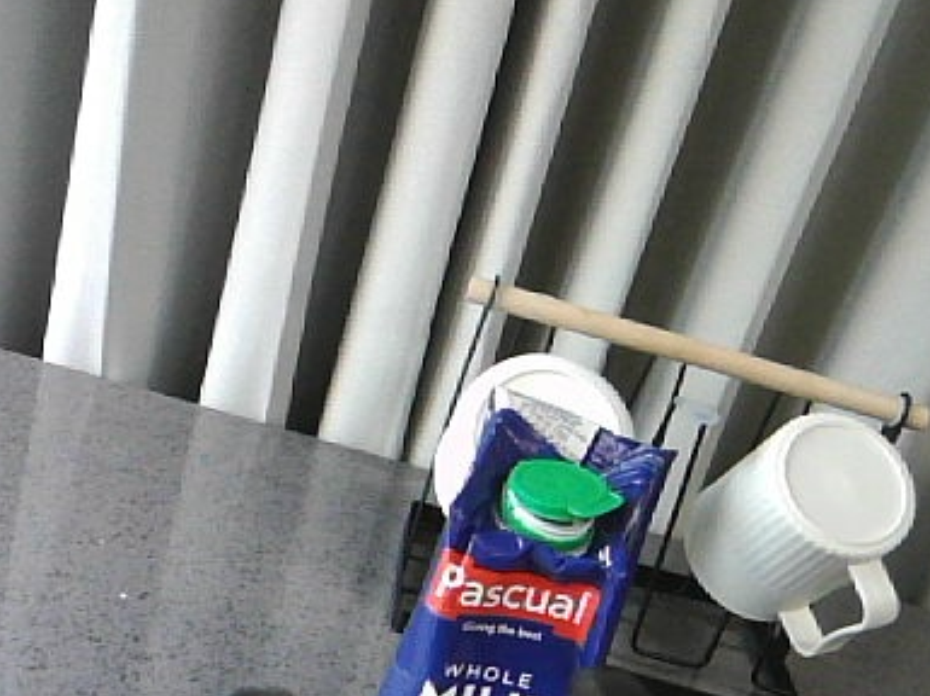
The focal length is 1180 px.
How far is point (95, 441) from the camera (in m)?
0.709
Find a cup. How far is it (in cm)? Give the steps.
Position in the image: (803, 523)
Edges: (732, 610), (905, 466)
Span in pixels = sqrt((905 - 732)^2 + (610 - 466)^2) = 225 px
Physical span: about 11.6 cm
Distance = focal length * physical span / span in pixels = 1180 * 11.6 / 225 = 60.8 cm
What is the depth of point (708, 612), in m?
0.725
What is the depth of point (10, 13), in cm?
71.0
